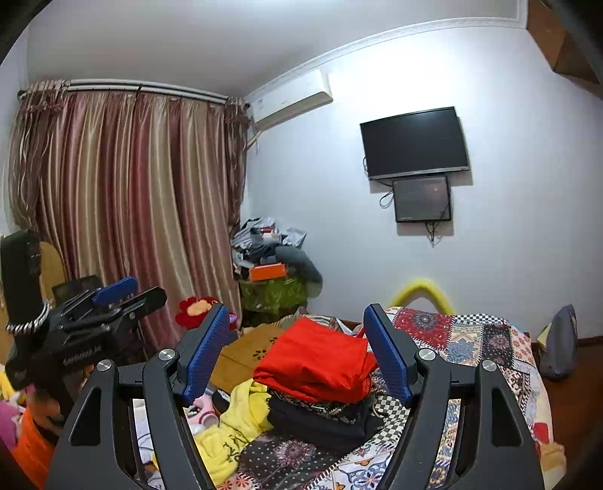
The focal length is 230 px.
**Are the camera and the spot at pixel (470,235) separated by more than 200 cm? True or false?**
false

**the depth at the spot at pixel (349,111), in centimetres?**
147.2 cm

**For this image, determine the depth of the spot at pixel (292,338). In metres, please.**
0.526 m

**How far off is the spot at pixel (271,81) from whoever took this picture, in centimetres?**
179.9 cm

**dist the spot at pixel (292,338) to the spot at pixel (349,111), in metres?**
1.630 m

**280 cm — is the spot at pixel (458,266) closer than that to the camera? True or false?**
true

